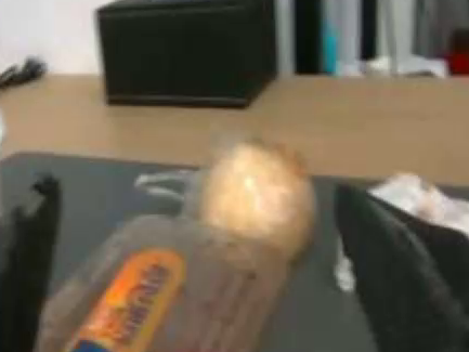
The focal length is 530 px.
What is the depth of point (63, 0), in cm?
85.4
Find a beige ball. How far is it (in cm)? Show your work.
Location: (257, 190)
Edge pixels: (209, 171), (314, 214)
Apparent size = √((314 - 209)² + (214 - 171)²) = 113 px
Real size ≈ 7.1 cm
Depth = focal length × real size / apparent size = 530 × 7.1 / 113 = 33.3 cm
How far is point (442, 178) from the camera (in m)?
0.414
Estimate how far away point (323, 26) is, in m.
0.810
